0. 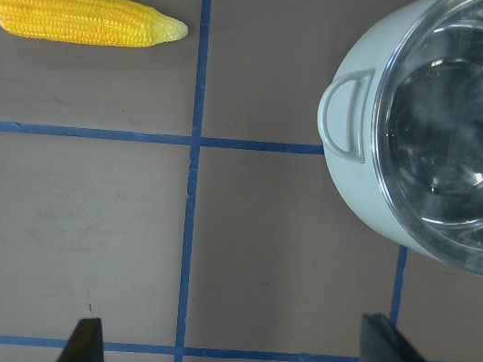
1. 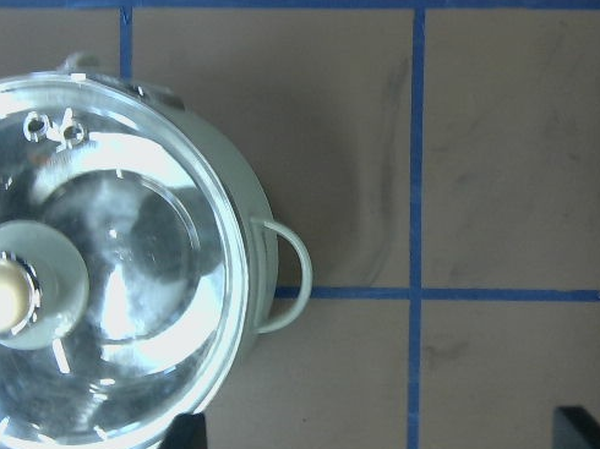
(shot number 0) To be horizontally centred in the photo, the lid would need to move left.
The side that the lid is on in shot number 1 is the left.
